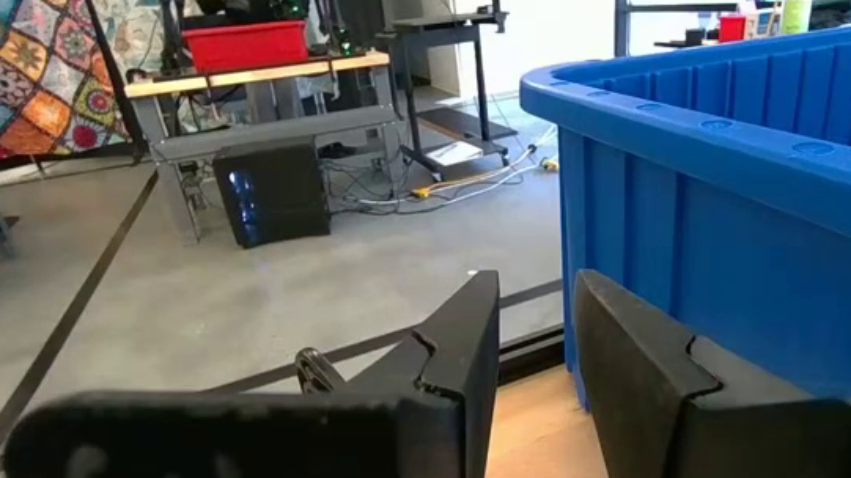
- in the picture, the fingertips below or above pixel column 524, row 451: above
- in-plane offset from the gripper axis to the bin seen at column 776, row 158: right 5.9cm; up 2.5cm
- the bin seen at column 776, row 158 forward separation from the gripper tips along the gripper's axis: 2.2cm
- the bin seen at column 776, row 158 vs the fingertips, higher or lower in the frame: higher
